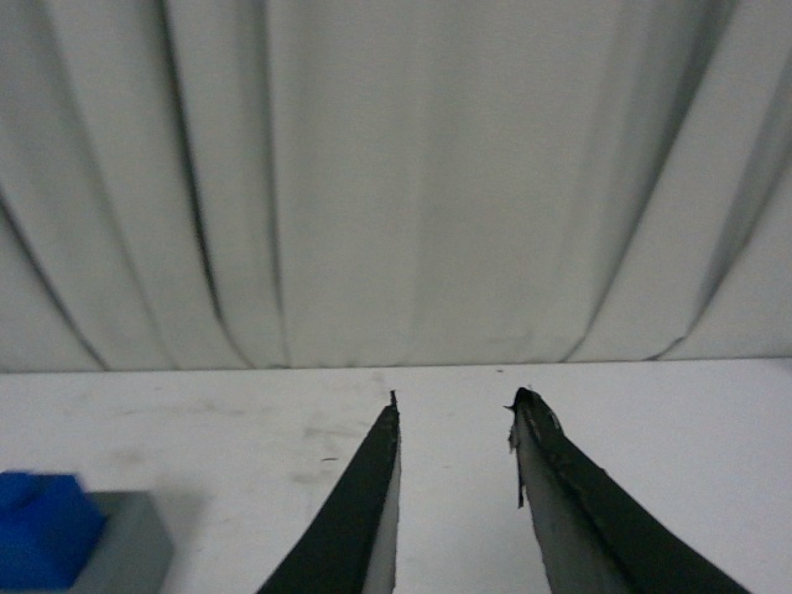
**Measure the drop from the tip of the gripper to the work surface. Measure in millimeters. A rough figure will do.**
334

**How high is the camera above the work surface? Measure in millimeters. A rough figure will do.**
410

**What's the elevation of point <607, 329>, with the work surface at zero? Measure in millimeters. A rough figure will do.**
66

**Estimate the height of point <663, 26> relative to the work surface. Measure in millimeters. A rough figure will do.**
374

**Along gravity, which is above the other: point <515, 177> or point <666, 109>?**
point <666, 109>

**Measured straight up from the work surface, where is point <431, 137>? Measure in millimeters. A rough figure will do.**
291

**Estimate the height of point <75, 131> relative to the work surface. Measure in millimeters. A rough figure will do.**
293

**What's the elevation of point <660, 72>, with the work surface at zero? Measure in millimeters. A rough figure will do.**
340

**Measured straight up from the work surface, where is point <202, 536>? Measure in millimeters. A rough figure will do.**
0

